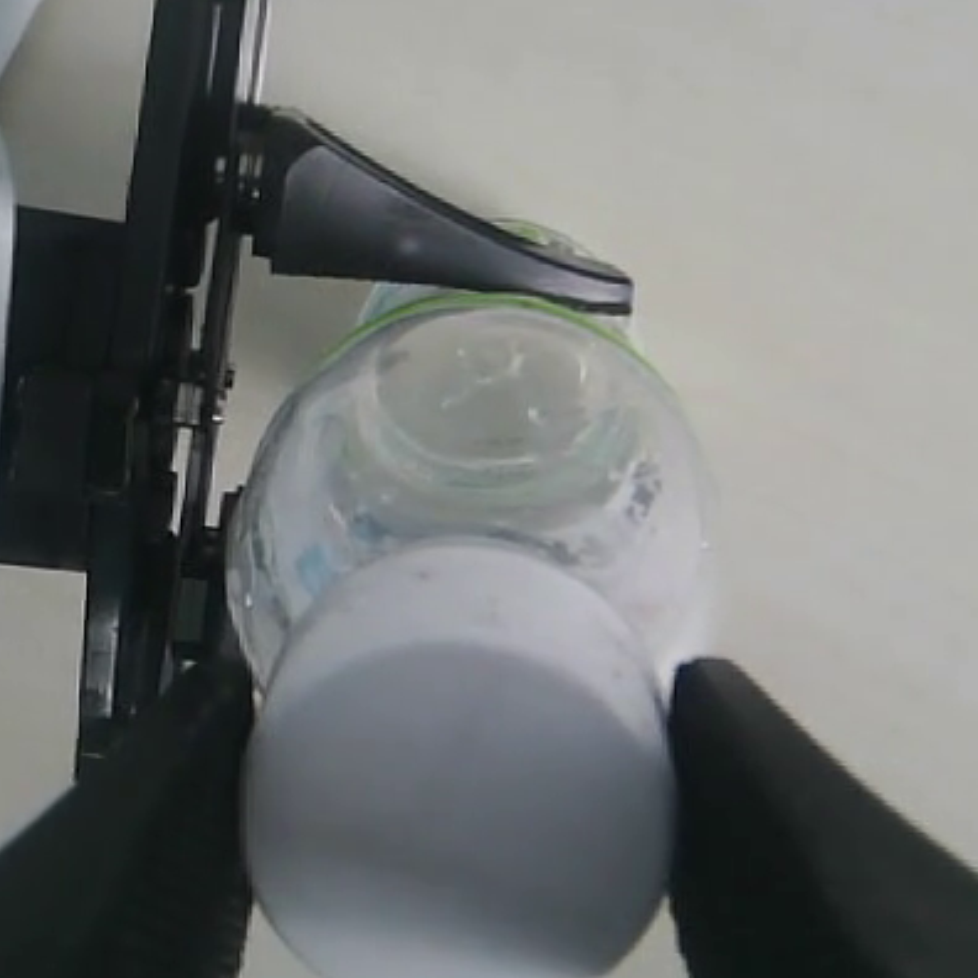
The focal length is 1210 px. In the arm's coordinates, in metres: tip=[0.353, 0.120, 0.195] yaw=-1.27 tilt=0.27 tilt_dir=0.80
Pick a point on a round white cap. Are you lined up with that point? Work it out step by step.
Round white cap: at (463, 798)
Spot straight below the gripper: (467, 754)
Error right in the image ≈ 0.001 m
Error up in the image ≈ 0.003 m
Image right, in the arm's axes = (cos(yaw), sin(yaw)) = (cos(-1.27), sin(-1.27)) = (0.296, -0.955)
Image up, in the arm's axes = (-sin(yaw), cos(yaw)) = (0.955, 0.296)
Move = error right × image right + error up × image up = 0.001 × (0.296, -0.955) + 0.003 × (0.955, 0.296) = (0.003, 0.000) m
New position = tip + move = (0.353, 0.120) + (0.003, 0.000) = (0.356, 0.120) m
Distance to move = √(0.003² + 0.000²) = 0.003 m
Lined up (within 0.02 m)? 0.003 < 0.02, so yes
